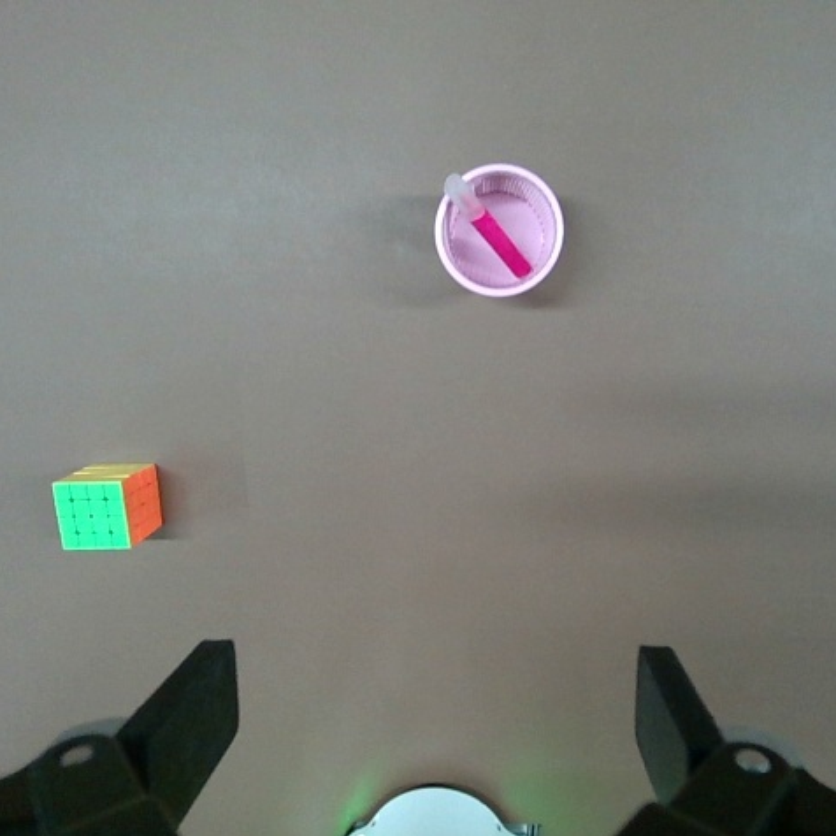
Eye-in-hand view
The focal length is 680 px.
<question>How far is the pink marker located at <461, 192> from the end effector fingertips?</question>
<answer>It's 366 mm.</answer>
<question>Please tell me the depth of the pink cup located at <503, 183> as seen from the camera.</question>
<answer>506 mm.</answer>
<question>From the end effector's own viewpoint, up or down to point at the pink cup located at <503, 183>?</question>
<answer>Up.</answer>
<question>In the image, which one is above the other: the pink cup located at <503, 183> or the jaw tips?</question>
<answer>The pink cup located at <503, 183> appears above the jaw tips in the image.</answer>
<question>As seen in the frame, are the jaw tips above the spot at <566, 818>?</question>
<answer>Yes.</answer>
